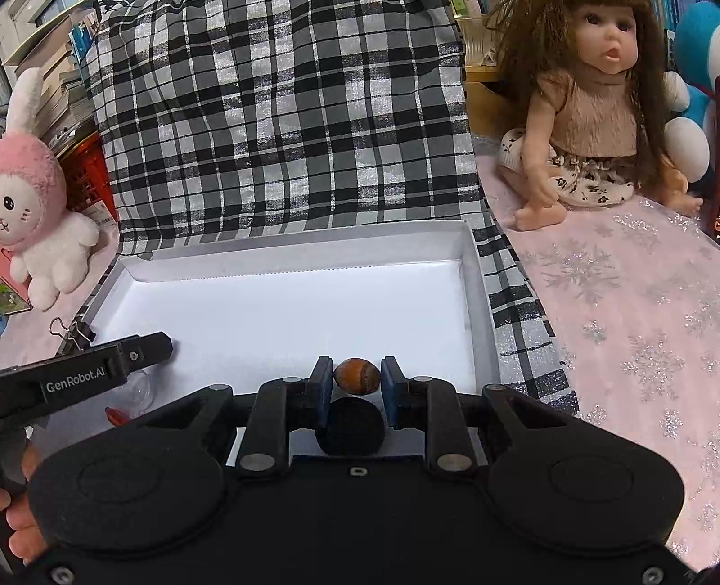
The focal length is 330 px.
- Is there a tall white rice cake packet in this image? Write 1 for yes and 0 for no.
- 0
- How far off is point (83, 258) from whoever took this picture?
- From the viewpoint of this photo, point (83, 258) is 33 cm away.
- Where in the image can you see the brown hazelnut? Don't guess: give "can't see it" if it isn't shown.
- (357, 376)
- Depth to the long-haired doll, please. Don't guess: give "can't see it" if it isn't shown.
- The range from the camera to the long-haired doll is 19 cm.
